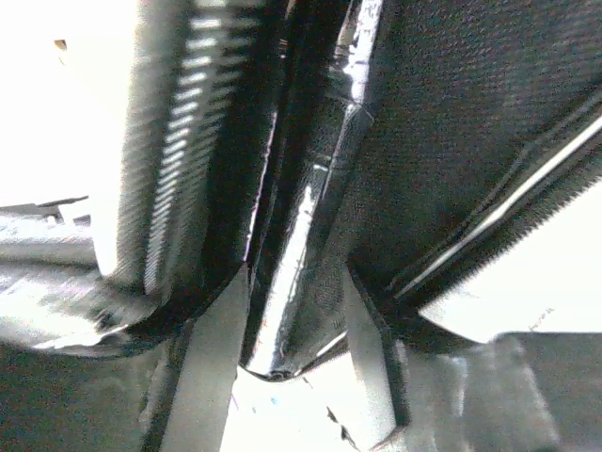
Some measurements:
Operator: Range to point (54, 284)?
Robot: 0.062m
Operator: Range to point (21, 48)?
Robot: 0.430m
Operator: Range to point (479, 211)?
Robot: 0.102m
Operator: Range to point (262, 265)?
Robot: 0.147m
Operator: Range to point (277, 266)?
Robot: 0.144m
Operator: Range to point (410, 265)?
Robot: 0.127m
